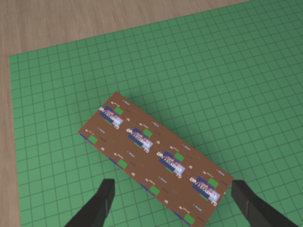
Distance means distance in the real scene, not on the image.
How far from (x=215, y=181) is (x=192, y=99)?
0.540ft

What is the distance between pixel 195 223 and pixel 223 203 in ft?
0.246

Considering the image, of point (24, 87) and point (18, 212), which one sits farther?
point (18, 212)

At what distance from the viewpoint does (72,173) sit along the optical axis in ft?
1.257

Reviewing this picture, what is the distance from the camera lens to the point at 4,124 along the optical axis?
1.067 meters

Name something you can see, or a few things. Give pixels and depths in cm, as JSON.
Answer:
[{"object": "box", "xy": [157, 159], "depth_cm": 35.2}]

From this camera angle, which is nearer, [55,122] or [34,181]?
[34,181]

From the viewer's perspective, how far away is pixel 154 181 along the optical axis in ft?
1.116

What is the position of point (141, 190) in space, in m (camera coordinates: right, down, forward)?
(-0.017, 0.134, 0.373)

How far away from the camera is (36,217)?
0.358 metres

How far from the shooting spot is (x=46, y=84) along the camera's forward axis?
17.53 inches

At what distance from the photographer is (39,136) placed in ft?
1.335

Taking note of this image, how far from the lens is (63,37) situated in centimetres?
125.4

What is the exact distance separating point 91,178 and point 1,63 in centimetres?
115.3

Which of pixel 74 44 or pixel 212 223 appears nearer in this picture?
pixel 212 223

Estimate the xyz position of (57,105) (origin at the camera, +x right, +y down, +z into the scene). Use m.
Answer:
(-0.188, -0.016, 0.429)

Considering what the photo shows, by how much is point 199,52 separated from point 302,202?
1.125ft

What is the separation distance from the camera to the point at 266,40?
48.6 cm
